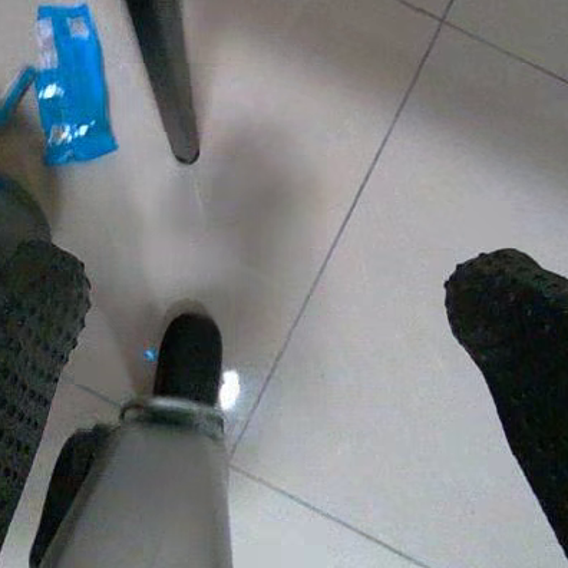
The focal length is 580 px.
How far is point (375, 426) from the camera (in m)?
0.602
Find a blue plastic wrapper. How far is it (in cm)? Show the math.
Position in the image: (71, 86)
Edge pixels: (62, 5), (81, 159)
Apparent span = sqrt((81 - 62)**2 + (159 - 5)**2) = 155 px
True span ~ 17.7 cm
Depth = focal length * true span / apparent span = 580 * 17.7 / 155 = 66.2 cm
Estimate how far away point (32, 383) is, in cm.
8.1
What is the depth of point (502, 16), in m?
0.661
